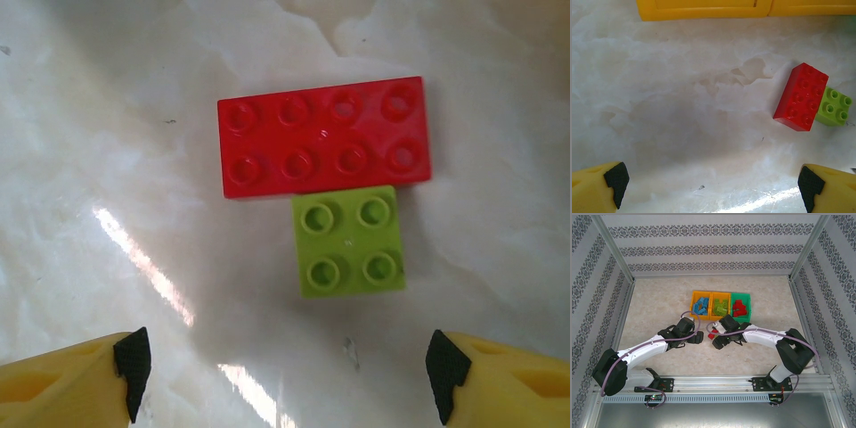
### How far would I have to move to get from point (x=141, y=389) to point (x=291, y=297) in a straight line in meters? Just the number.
0.056

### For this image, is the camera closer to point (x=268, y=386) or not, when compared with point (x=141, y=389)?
no

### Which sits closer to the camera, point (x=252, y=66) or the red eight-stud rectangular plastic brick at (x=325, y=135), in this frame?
red eight-stud rectangular plastic brick at (x=325, y=135)

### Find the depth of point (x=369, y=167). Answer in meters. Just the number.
0.105

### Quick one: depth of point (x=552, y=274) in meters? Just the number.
0.116

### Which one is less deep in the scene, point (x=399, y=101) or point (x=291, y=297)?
point (x=399, y=101)

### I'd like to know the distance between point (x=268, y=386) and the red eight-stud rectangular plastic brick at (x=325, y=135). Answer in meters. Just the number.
0.091

